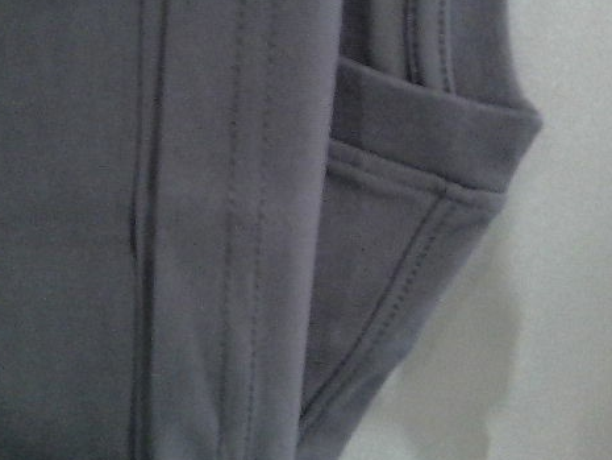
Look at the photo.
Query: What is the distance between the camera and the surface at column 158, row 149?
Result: 12.2 cm
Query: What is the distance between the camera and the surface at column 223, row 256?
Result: 12.8 cm
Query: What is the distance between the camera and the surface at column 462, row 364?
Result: 15.2 cm
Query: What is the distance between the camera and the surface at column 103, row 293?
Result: 12.8 cm
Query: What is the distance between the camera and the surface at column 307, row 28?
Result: 12.1 cm
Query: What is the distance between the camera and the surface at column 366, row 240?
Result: 13.8 cm
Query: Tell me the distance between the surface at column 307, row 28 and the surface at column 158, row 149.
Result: 3.9 cm
